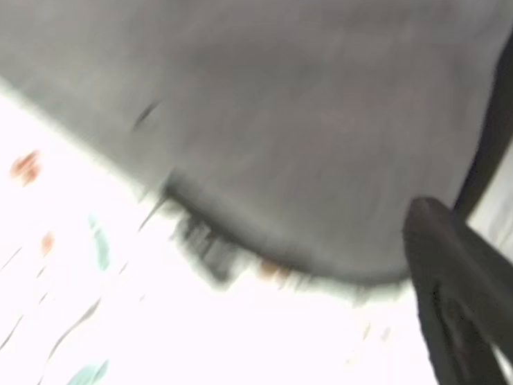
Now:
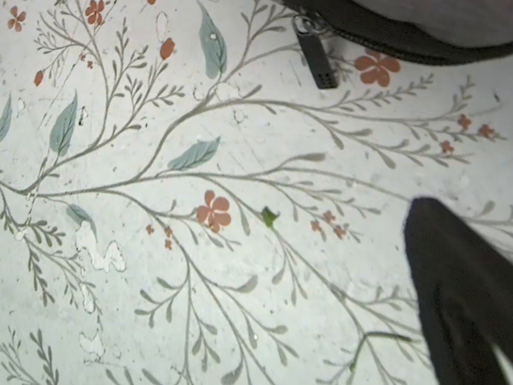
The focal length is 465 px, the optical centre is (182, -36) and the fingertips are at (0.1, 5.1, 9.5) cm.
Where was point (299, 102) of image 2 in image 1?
[192, 306]
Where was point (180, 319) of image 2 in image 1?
out of view
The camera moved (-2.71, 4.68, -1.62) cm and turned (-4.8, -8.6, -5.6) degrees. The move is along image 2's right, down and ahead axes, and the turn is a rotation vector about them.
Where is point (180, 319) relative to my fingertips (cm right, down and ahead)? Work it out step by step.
Same point in image 1: out of view, so can't triangulate
Depth ~ 19.8 cm
Right of the camera ~ -0.1 cm
Down from the camera ~ 14.1 cm
From the fingertips = (right, down, depth) - fingertips = (-0.1, 14.1, 19.8) - (0.1, 5.1, 9.5) = (-0.2, 9.0, 10.3) cm
Between the fingers? no
